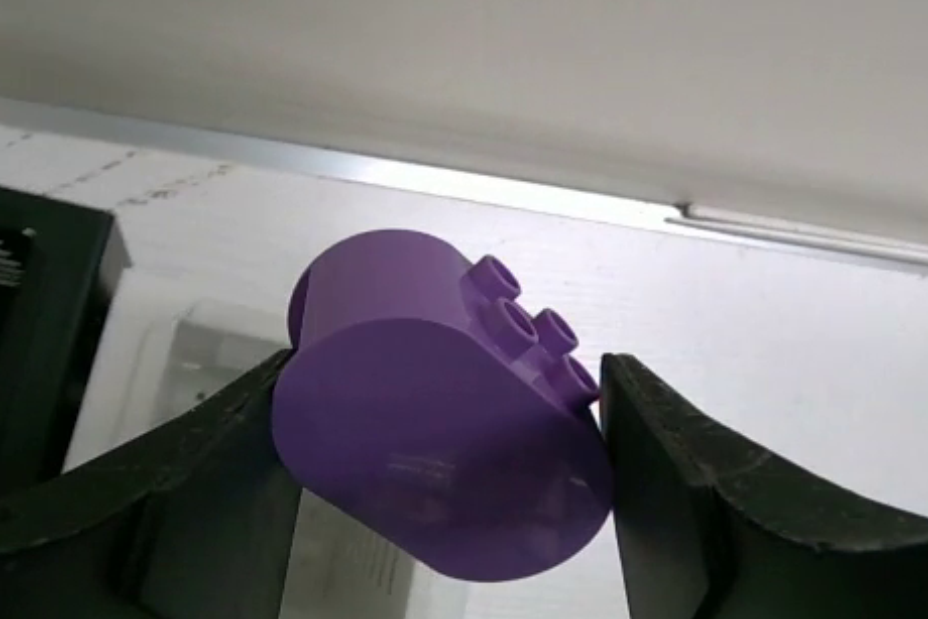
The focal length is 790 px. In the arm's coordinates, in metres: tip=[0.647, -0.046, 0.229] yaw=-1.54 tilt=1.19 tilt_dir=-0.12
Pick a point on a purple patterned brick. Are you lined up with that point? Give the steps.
Purple patterned brick: pixel (430, 408)
Where the gripper would land if lowered vertically: (452, 369)
Offset right in the image ≈ -0.011 m
Offset up in the image ≈ -0.011 m
Image right, in the arm's axes = (cos(yaw), sin(yaw)) = (cos(-1.54), sin(-1.54)) = (0.031, -1.000)
Image up, in the arm's axes = (-sin(yaw), cos(yaw)) = (1.000, 0.031)
Move = offset right * image right + offset up * image up = -0.011 * (0.031, -1.000) + (-0.011) * (1.000, 0.031) = (-0.011, 0.011) m
Target = tip + move = (0.647, -0.046) + (-0.011, 0.011) = (0.636, -0.035) m
Length of the move = sqrt((-0.011)^2 + 0.011^2) = 0.016 m
Lined up (within 0.02 m)? 0.016 < 0.02, so yes
